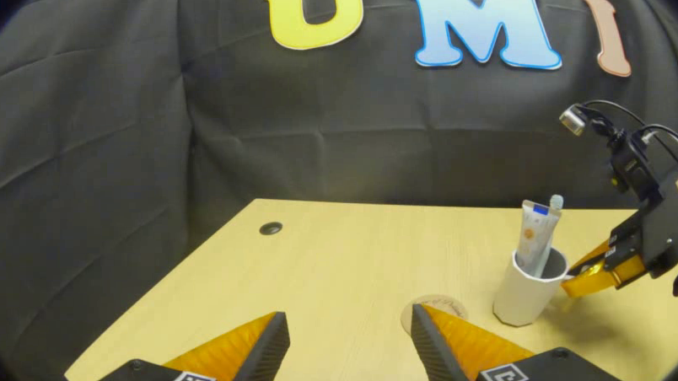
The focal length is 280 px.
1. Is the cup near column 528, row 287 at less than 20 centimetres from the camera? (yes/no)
No.
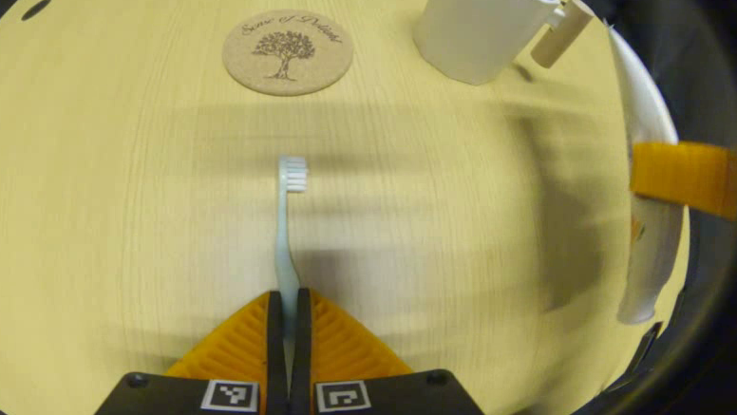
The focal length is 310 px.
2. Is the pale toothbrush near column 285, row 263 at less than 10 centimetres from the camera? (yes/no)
No.
